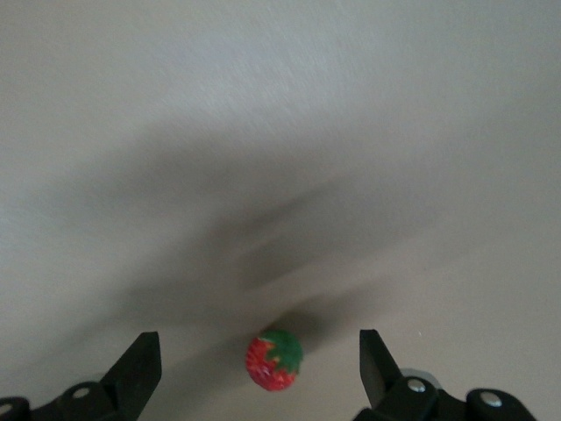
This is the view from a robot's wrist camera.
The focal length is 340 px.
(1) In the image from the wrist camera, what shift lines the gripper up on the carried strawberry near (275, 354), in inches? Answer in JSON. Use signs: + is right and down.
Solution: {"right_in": 0.3, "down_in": 0.9}
